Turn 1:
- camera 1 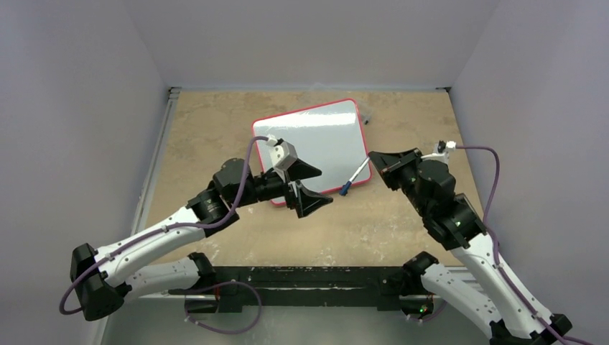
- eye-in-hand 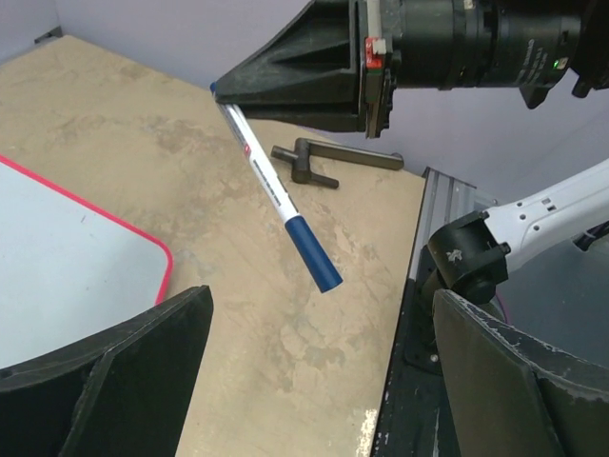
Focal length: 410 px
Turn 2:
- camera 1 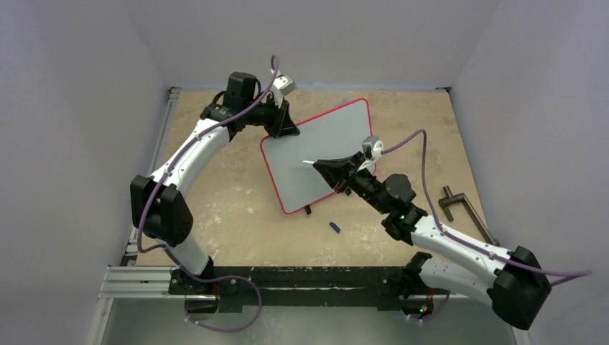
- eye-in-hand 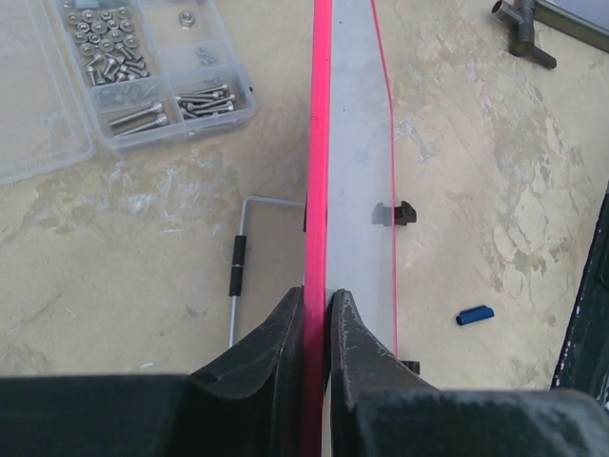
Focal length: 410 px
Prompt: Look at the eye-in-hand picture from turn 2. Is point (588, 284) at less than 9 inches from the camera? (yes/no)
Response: no

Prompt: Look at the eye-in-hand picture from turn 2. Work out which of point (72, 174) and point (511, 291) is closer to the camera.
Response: point (72, 174)

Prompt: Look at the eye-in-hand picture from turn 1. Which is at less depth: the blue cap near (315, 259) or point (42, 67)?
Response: blue cap near (315, 259)

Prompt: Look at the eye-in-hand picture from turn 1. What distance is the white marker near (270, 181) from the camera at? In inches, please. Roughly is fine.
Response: 9

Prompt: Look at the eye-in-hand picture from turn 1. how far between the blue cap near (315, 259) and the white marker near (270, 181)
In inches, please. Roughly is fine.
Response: 2

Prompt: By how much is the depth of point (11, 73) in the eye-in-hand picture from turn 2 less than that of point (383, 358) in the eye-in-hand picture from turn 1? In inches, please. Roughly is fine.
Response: 4

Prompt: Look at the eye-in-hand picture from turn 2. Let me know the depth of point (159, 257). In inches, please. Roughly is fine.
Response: 14

